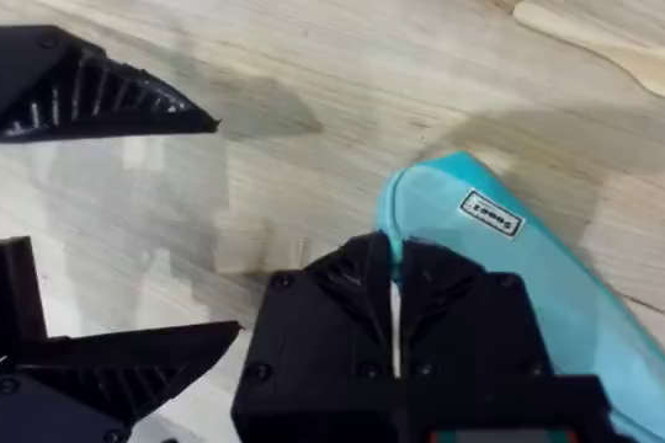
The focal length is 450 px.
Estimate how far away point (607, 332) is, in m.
0.219
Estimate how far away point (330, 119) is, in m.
0.309
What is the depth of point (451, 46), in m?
0.286
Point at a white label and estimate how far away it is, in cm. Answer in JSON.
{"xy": [478, 207], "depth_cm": 23.2}
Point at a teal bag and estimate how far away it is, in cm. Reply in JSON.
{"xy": [448, 204], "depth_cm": 23.5}
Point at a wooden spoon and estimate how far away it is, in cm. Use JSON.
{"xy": [664, 69], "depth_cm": 25.6}
